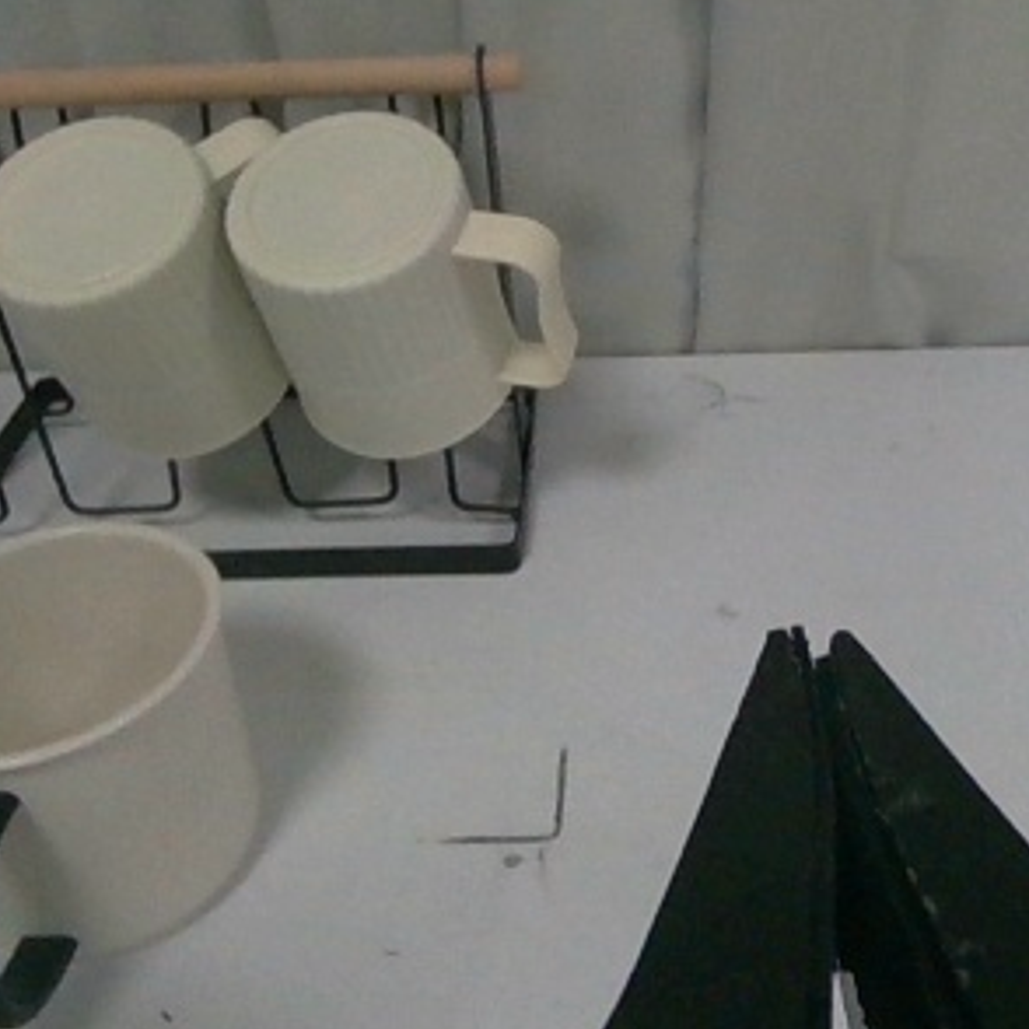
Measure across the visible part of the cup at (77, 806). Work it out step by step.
True size: about 11.8 cm
Edge pixels: (10, 544), (115, 951)
Size in pixels = sqrt((115 - 10)^2 + (951 - 544)^2) = 420 px
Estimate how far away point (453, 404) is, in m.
0.478
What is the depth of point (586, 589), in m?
0.511
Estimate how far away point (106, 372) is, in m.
0.448
